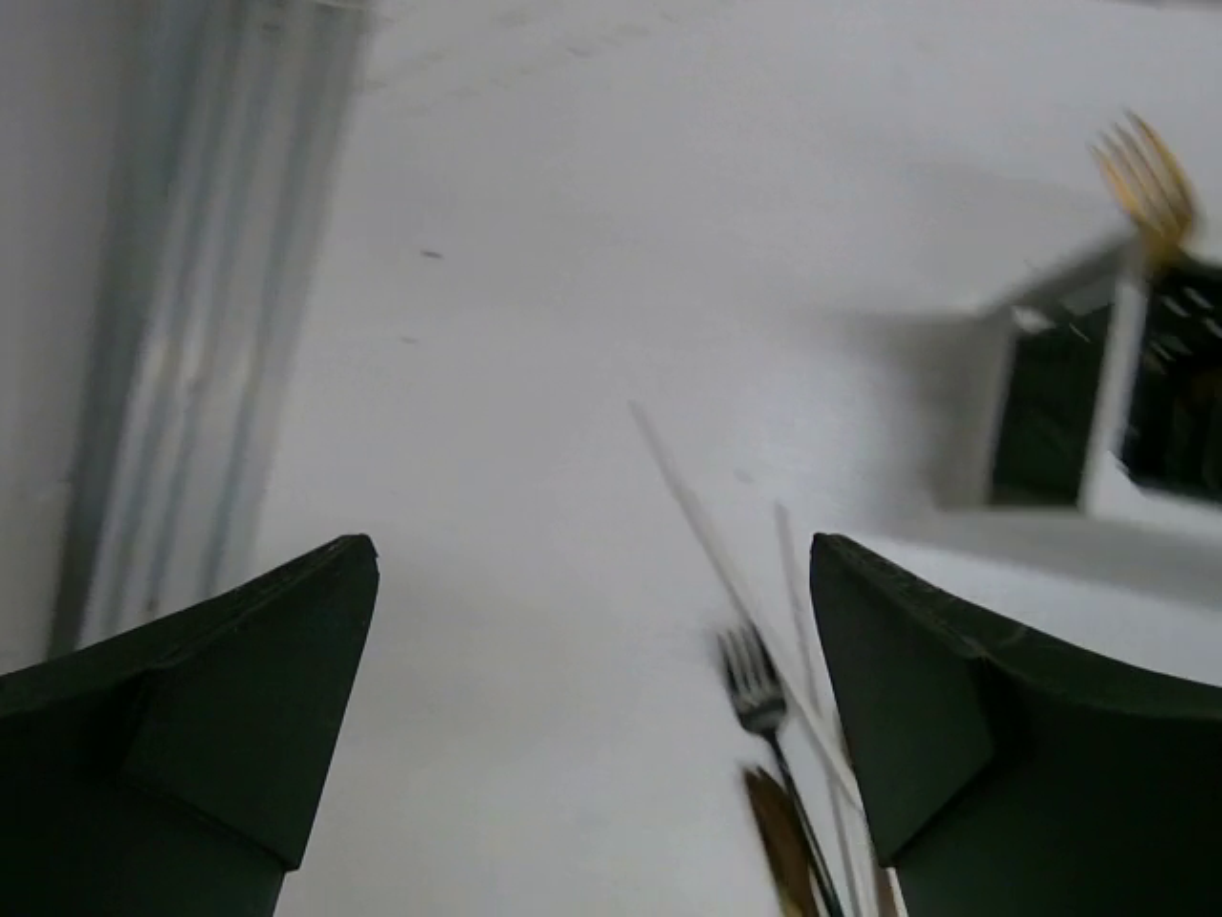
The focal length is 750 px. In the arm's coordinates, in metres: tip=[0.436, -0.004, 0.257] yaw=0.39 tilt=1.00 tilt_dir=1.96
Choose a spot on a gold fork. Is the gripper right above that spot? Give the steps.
Gold fork: pixel (1148, 180)
Spot straight below the gripper: (610, 553)
Gap right in the image: about 0.177 m
Gap up in the image: about 0.118 m
Image right, in the arm's axes = (cos(yaw), sin(yaw)) = (cos(0.39), sin(0.39)) = (0.925, 0.380)
Image up, in the arm's axes = (-sin(yaw), cos(yaw)) = (-0.380, 0.925)
Move = gap right * image right + gap up * image up = 0.177 * (0.925, 0.380) + 0.118 * (-0.380, 0.925) = (0.119, 0.176) m
Goal = tip + move = (0.436, -0.004) + (0.119, 0.176) = (0.555, 0.172) m
Distance to move = sqrt(0.119^2 + 0.176^2) = 0.212 m
Lined up (within 0.02 m)? 0.212 >= 0.02, so no
